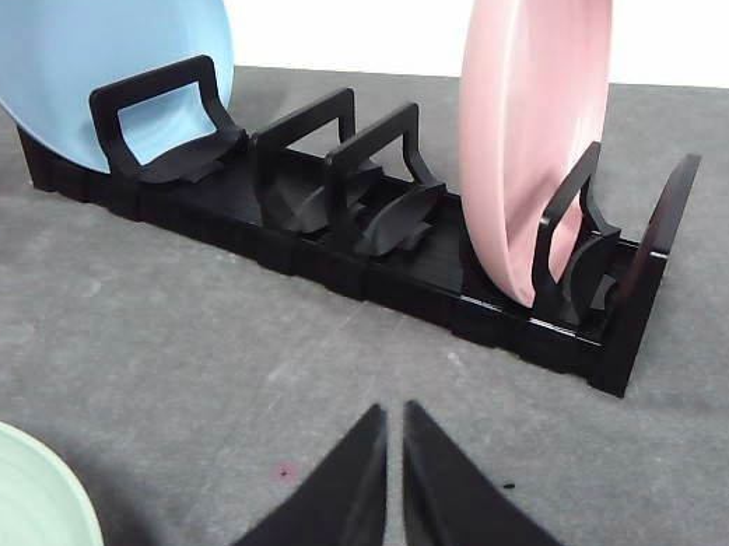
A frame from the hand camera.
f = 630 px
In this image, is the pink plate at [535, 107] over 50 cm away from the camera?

No

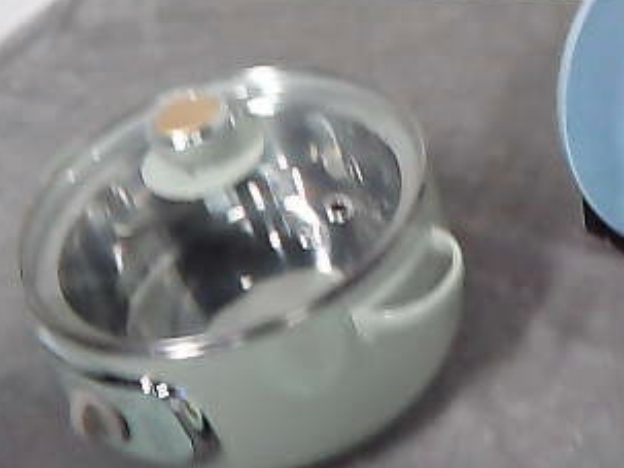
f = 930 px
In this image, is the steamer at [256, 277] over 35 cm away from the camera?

Yes

